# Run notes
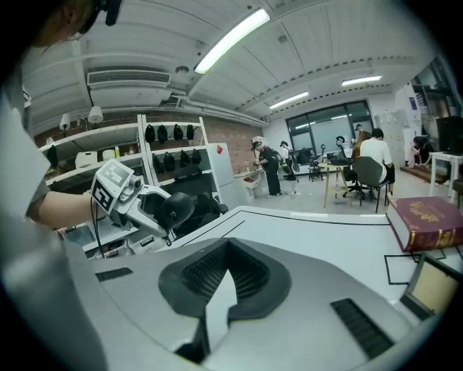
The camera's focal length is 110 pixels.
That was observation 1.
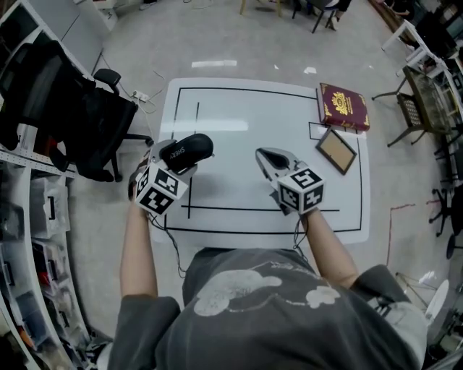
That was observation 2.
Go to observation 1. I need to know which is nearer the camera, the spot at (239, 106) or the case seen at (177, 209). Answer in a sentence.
Depth-wise, of the spot at (239, 106) and the case seen at (177, 209), the nearer is the case seen at (177, 209).

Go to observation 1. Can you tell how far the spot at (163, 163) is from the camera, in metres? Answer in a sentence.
The distance between the camera and the spot at (163, 163) comes out to 1.36 metres.

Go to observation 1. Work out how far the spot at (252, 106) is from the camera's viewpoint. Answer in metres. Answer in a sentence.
The spot at (252, 106) sits 3.02 metres from the camera.

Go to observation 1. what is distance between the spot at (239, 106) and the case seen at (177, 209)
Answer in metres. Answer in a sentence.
In the real scene, the spot at (239, 106) and the case seen at (177, 209) are separated by 4.12 metres, point to point.

